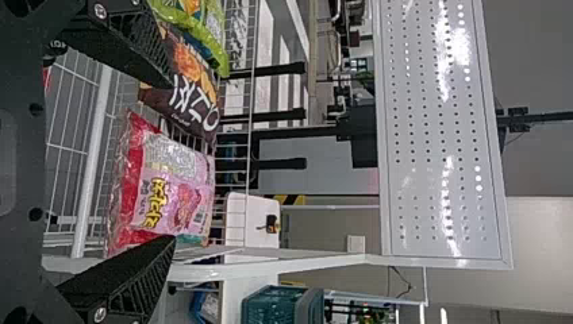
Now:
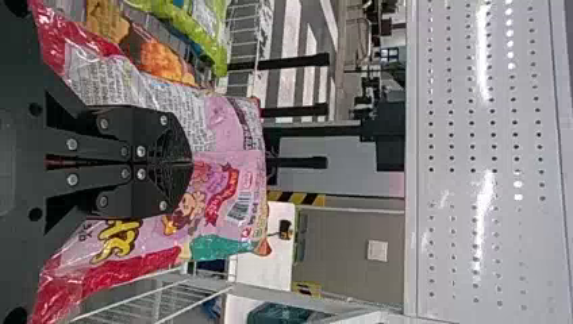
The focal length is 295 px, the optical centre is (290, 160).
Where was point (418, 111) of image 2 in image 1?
[385, 99]
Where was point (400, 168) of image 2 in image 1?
[374, 163]
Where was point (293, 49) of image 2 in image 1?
[268, 59]
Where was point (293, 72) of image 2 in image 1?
[268, 81]
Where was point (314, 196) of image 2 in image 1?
[294, 197]
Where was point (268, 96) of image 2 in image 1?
[245, 103]
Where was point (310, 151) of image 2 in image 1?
[289, 153]
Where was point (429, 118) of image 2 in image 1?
[393, 104]
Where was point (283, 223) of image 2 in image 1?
[269, 217]
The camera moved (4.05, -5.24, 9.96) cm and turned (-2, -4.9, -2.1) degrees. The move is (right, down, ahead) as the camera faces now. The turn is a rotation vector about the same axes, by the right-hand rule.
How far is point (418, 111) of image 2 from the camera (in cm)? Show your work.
In image 1: (385, 99)
Lens distortion: small
Corrected for the turn = (385, 99) rotated by (2, 4.9, 2.1) degrees = (417, 90)
Disparity in y = 90 - 111 = -21 px
Pixels from centre = 90 - 160 = -70 px
Depth = (focal length * move down - pixels from centre * move ahead) / disparity = (295 * (-5.24) - (-70) * 9.96) / (-21) = (-1545.8 - (-697.2)) / (-21) = -848.6 / (-21) = 40.4 cm
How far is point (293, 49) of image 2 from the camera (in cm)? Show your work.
In image 1: (268, 59)
Lens distortion: small
Corrected for the turn = (268, 59) rotated by (2, 4.9, 2.1) degrees = (297, 47)
Disparity in x = 297 - 293 = 4 px, too small to triangulate
Depth by eye ~ 368.0 cm
